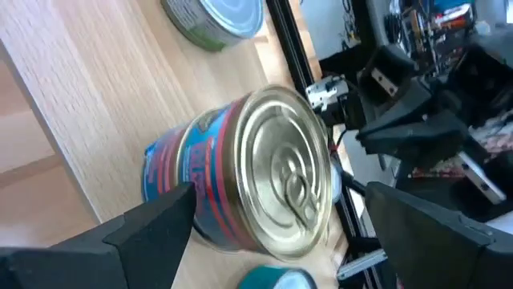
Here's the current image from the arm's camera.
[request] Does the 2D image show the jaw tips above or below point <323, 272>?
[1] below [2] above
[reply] [2]
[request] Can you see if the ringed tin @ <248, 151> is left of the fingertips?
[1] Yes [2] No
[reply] [1]
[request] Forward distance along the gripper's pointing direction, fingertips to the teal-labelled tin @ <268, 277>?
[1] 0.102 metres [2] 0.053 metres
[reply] [2]
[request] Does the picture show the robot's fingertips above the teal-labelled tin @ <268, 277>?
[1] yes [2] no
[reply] [1]
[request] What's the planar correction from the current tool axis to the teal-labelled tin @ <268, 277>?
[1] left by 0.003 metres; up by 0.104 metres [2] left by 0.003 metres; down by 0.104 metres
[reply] [2]
